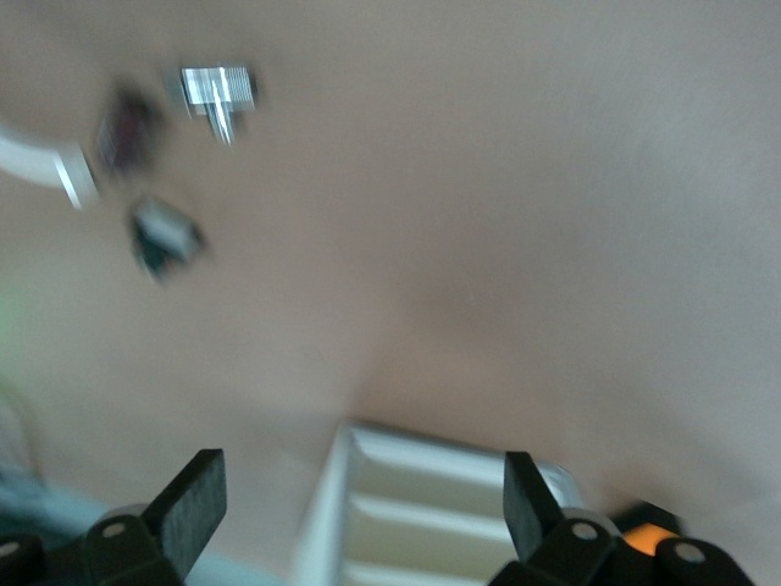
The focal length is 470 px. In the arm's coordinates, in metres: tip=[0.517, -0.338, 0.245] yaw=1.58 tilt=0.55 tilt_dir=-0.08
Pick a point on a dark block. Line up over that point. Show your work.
Dark block: at (128, 121)
Spot straight below the gripper: (394, 187)
Gap right in the image: about -0.181 m
Gap up in the image: about 0.058 m
Image right, in the arm's axes = (cos(yaw), sin(yaw)) = (cos(1.58), sin(1.58)) = (-0.009, 1.000)
Image up, in the arm's axes = (-sin(yaw), cos(yaw)) = (-1.000, -0.009)
Move = gap right * image right + gap up * image up = -0.181 * (-0.009, 1.000) + 0.058 * (-1.000, -0.009) = (-0.056, -0.182) m
New position = tip + move = (0.517, -0.338) + (-0.056, -0.182) = (0.461, -0.520) m
Length of the move = sqrt((-0.056)^2 + (-0.182)^2) = 0.190 m
Lined up before the move (within 0.02 m)? 0.190 >= 0.02, so no
